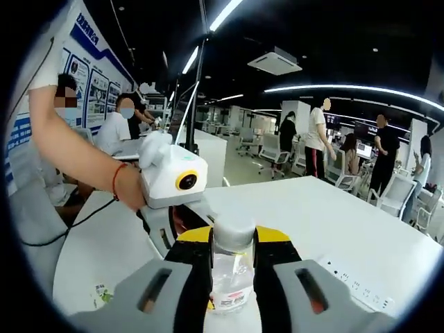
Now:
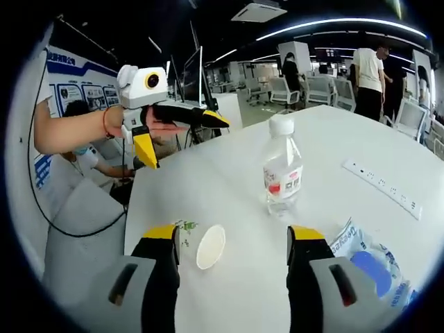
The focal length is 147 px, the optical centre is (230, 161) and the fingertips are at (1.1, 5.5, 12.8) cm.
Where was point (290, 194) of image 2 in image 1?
[227, 308]
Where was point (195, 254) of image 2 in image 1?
out of view
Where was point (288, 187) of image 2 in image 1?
[225, 304]
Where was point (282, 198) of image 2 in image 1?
[217, 309]
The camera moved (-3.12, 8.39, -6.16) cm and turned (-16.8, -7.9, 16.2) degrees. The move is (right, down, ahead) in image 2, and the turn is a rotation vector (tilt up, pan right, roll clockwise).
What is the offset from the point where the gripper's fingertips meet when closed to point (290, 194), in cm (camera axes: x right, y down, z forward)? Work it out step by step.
In image 1: (227, 308)
Lens distortion: too large to triangulate
Depth by eye ≈ 20.1 cm
Right of the camera ≈ 8.9 cm
Down from the camera ≈ 4.9 cm
From the fingertips = (right, down, depth) - fingertips = (8.9, 4.9, 20.1) - (1.1, 5.5, 12.8) = (7.8, -0.6, 7.3) cm
If I closed now, would that point be between the fingertips? no
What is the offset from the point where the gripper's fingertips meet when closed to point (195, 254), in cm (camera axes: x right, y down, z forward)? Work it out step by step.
In image 1: out of view, so can't triangulate
Depth by eye ≈ 16.1 cm
Right of the camera ≈ -4.5 cm
Down from the camera ≈ 12.3 cm
From the fingertips = (right, down, depth) - fingertips = (-4.5, 12.3, 16.1) - (1.1, 5.5, 12.8) = (-5.6, 6.8, 3.3) cm
If I closed now, would that point be between the fingertips? no
